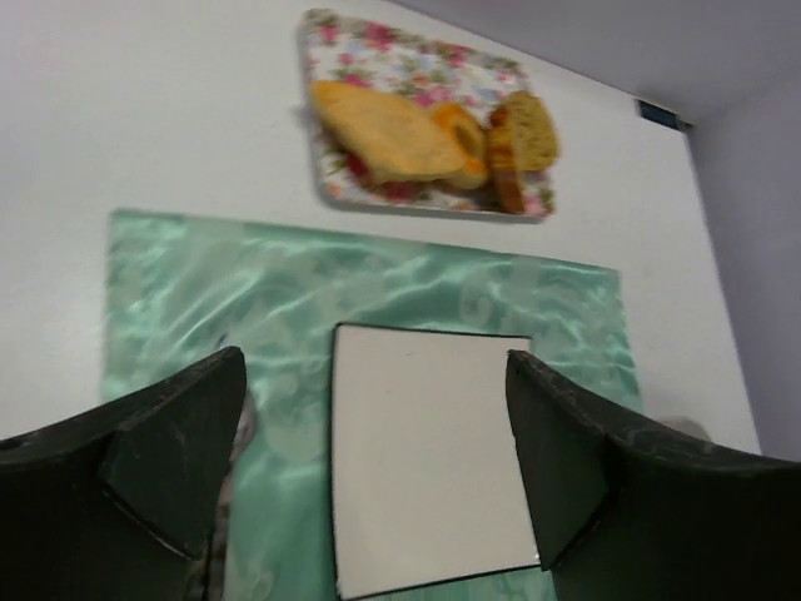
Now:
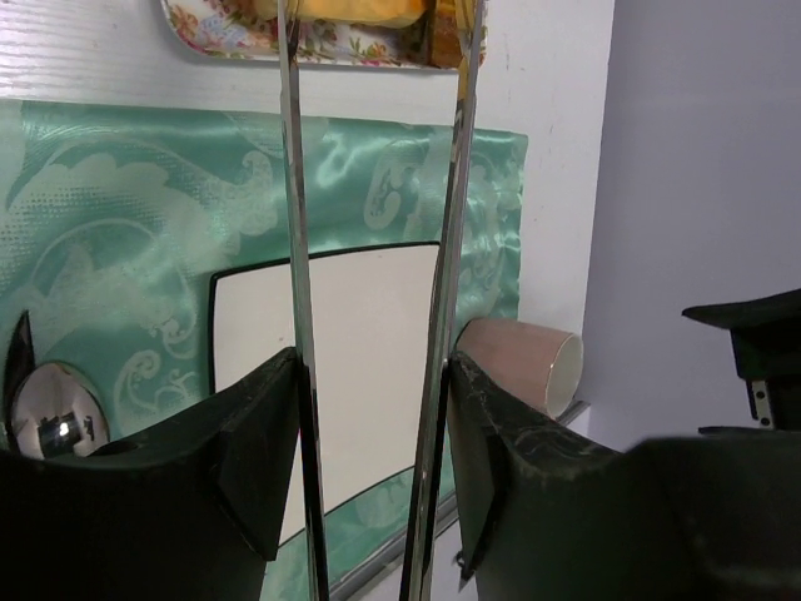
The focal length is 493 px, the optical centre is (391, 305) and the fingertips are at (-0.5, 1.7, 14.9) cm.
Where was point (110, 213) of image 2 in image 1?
[278, 284]
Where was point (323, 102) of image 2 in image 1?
[421, 233]
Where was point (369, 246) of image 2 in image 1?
[467, 332]
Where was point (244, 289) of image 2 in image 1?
[360, 341]
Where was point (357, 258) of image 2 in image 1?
[454, 339]
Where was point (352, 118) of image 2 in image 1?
[444, 244]
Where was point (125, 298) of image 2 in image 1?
[281, 336]
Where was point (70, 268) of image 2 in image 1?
[253, 312]
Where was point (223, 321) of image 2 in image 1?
[343, 360]
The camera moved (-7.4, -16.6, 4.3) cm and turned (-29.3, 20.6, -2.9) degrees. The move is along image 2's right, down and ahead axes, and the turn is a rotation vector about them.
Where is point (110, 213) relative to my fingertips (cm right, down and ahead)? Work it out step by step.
Match in image 1: (278, 284)
Lens distortion: small
Corrected for the turn = (278, 284) rotated by (29.3, -20.6, 2.9) degrees = (22, -52)
Shift in y = -52 - 213 = -265 px
Pixels from centre = -52 - 305 = -357 px
Depth = (focal length * move down - pixels from centre * move ahead) / shift = (493 * (-16.6) - (-357) * 4.3) / (-265) = (-8183.8 - (-1535.1)) / (-265) = -6648.7 / (-265) = 25.1 cm
Right of the camera = (x - centre x) * depth / focal length = (110 - 391) * 25.1 / 493 = -14.3 cm
Down from the camera = (y - centre y) * depth / focal length = (213 - 305) * 25.1 / 493 = -4.7 cm
From the fingertips = (right, down, depth) - fingertips = (-14.3, -4.7, 25.1) - (-0.5, 1.7, 14.9) = (-13.8, -6.4, 10.2) cm
Would closing now pinch that exact spot? no
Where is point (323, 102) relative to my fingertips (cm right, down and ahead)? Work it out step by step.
Match in image 1: (421, 233)
Lens distortion: small
Corrected for the turn = (421, 233) rotated by (29.3, -20.6, 2.9) degrees = (232, -94)
Shift in y = -94 - 102 = -196 px
Pixels from centre = -94 - 305 = -399 px
Depth = (focal length * move down - pixels from centre * move ahead) / shift = (493 * (-16.6) - (-399) * 4.3) / (-196) = (-8183.8 - (-1715.7)) / (-196) = -6468.1 / (-196) = 33.0 cm
Right of the camera = (x - centre x) * depth / focal length = (323 - 391) * 33.0 / 493 = -4.6 cm
Down from the camera = (y - centre y) * depth / focal length = (102 - 305) * 33.0 / 493 = -13.6 cm
From the fingertips = (right, down, depth) - fingertips = (-4.6, -13.6, 33.0) - (-0.5, 1.7, 14.9) = (-4.1, -15.3, 18.1) cm
Would closing now pinch that exact spot? no
